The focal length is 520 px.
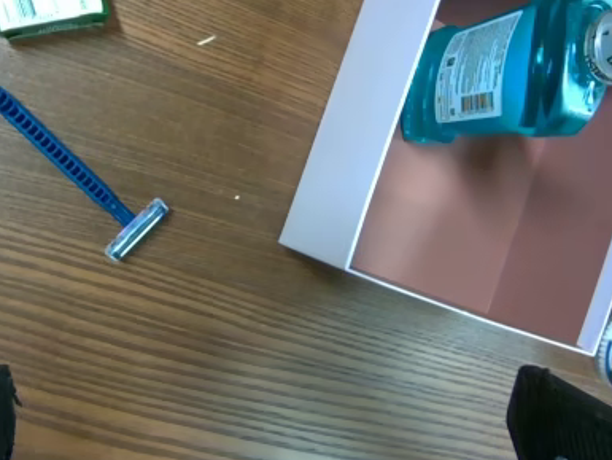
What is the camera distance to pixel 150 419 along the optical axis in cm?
32.0

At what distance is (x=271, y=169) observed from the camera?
0.333 m

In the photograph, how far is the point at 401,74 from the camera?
26.9cm

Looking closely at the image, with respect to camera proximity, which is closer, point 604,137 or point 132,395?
point 132,395

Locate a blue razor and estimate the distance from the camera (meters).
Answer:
[73, 175], 0.281 meters

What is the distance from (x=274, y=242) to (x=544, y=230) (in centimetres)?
20.6

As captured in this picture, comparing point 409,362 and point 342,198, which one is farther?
point 409,362

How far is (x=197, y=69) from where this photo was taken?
0.307 meters

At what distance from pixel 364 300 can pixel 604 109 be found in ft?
0.723

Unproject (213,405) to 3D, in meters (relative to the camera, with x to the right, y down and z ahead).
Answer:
(-0.061, 0.113, 0.336)

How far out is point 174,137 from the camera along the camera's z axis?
1.002ft

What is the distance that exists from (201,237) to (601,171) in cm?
27.8

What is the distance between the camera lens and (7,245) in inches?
10.84

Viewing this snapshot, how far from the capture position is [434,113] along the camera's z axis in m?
0.331

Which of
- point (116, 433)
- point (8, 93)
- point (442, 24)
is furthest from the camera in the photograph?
point (442, 24)

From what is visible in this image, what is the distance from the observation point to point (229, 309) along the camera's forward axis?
0.332 m

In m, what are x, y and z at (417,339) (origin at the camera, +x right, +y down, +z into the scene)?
(0.081, 0.081, 0.393)

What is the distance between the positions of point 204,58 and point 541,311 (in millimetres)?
288
